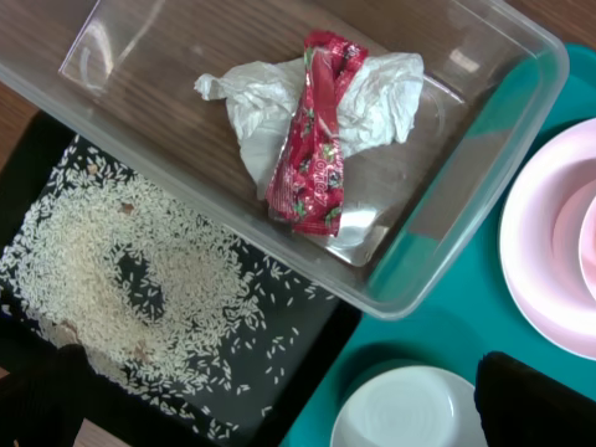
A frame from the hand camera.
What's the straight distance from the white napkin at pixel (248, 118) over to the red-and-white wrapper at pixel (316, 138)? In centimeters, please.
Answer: 4.8 centimeters
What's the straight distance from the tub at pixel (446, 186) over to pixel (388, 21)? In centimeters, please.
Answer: 14.2 centimeters
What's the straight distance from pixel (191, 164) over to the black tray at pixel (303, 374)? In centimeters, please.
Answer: 19.0 centimeters
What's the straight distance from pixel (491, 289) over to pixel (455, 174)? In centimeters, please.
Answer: 10.9 centimeters
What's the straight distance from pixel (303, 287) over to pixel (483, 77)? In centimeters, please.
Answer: 21.9 centimeters
